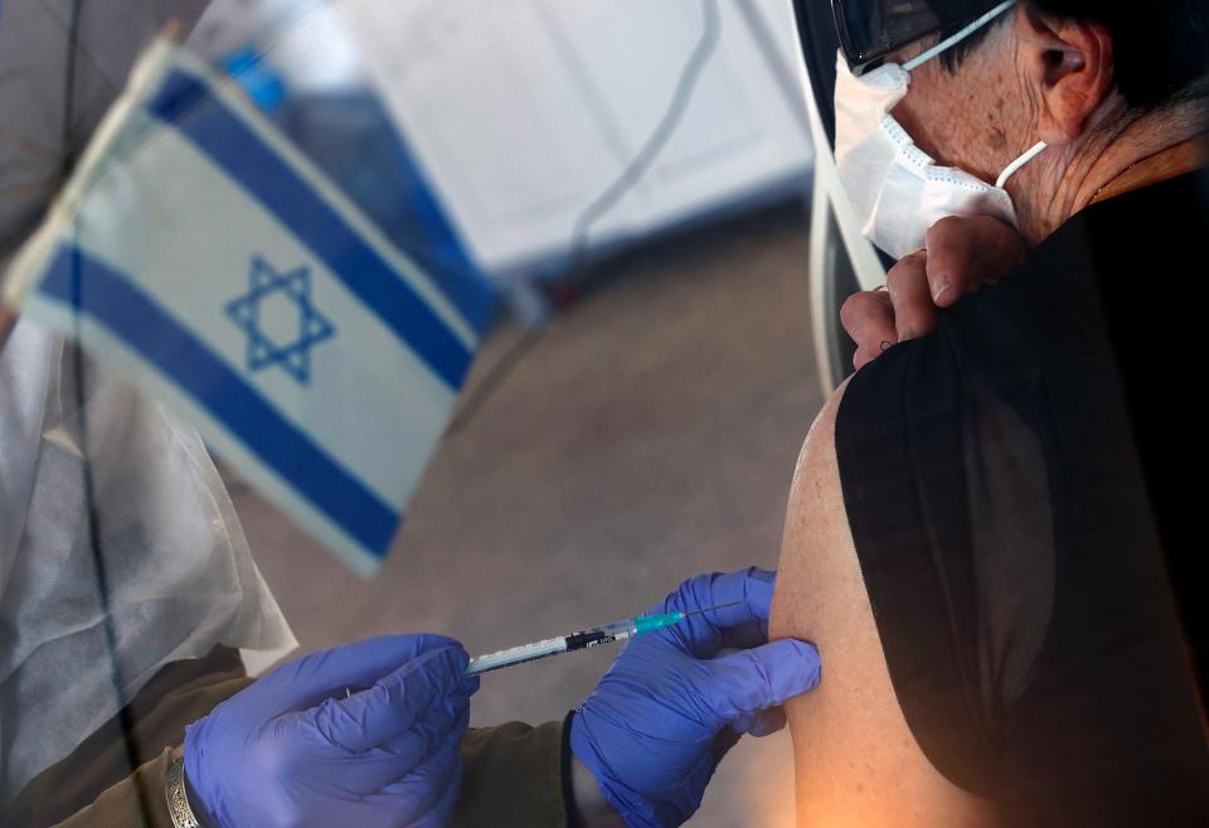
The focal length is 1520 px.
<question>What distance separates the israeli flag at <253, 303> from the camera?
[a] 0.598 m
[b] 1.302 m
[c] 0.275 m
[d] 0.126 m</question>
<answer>a</answer>
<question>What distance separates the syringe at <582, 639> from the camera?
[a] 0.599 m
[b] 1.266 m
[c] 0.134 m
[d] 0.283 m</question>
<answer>a</answer>
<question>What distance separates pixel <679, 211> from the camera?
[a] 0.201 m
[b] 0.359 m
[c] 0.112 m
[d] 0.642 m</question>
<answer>d</answer>
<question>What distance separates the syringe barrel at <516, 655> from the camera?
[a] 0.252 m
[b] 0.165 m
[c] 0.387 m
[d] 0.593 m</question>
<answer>d</answer>
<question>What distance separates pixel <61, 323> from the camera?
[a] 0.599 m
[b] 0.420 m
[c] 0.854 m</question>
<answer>a</answer>
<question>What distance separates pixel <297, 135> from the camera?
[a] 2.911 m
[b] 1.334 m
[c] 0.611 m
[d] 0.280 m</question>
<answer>c</answer>
